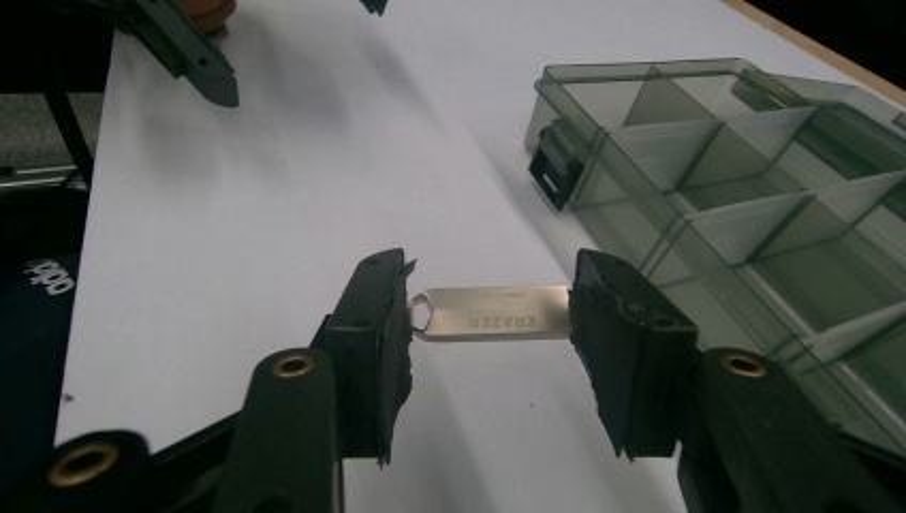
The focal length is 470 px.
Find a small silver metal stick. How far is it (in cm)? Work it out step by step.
Position in the image: (490, 313)
Opposite edges: (490, 287), (490, 340)
Span in pixels = 340 - 287 = 53 px
Actual span ~ 1.1 cm
Depth = focal length * actual span / span in pixels = 470 * 1.1 / 53 = 9.8 cm
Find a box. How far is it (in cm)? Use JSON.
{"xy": [748, 182], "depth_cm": 19.4}
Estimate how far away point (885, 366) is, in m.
0.161
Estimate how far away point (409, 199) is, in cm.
20.0
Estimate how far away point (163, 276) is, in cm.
15.8
